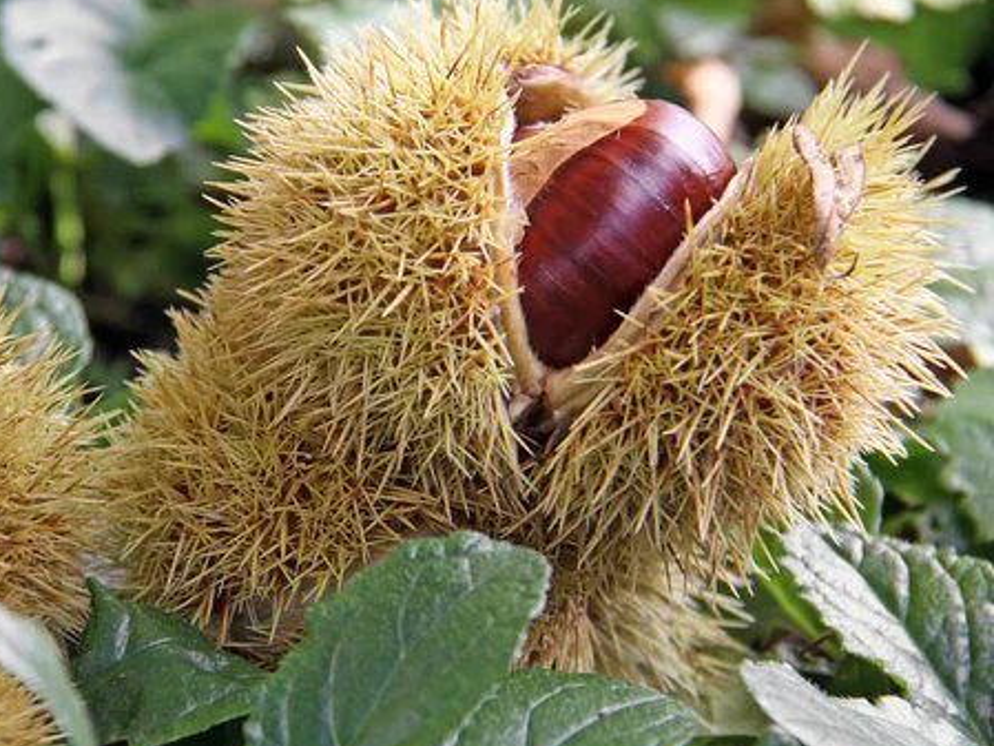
[INFO] the spiny husk at (x=448, y=381) camera distance: 7.3 inches
[INFO] the spiny husk at (x=448, y=381) est. width: 3.1 inches
[INFO] est. length of the brown chestnut at (x=607, y=215): 1.1 inches
